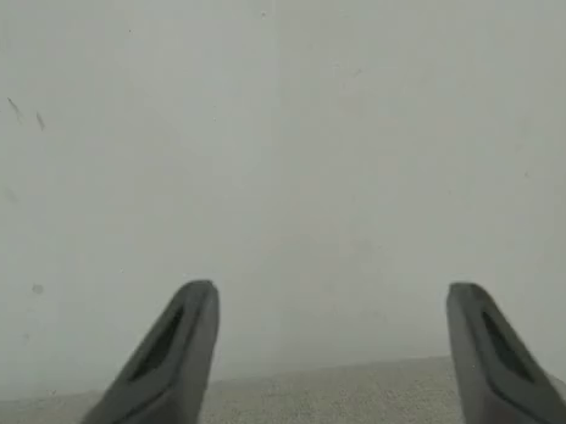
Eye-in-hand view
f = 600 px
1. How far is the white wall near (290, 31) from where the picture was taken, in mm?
499
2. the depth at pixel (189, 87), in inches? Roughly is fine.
20
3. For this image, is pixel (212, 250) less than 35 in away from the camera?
Yep
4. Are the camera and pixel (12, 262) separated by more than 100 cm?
Nope
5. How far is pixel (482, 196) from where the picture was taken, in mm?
567
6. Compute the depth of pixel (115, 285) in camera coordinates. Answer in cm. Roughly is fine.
56
